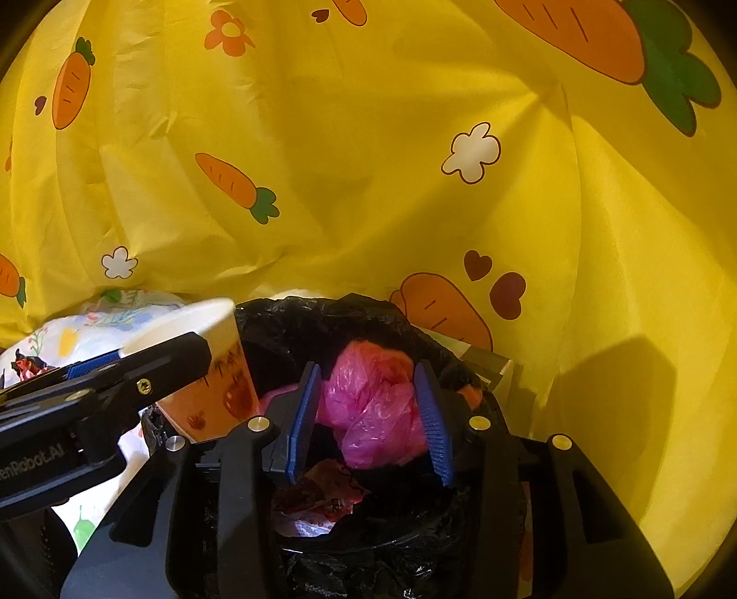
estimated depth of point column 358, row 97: 27.6 cm
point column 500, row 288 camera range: 29.6 cm
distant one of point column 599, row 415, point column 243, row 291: point column 243, row 291
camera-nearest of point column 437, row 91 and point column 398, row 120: point column 437, row 91
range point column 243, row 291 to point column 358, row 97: 37.2 cm
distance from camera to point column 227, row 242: 42.2 cm
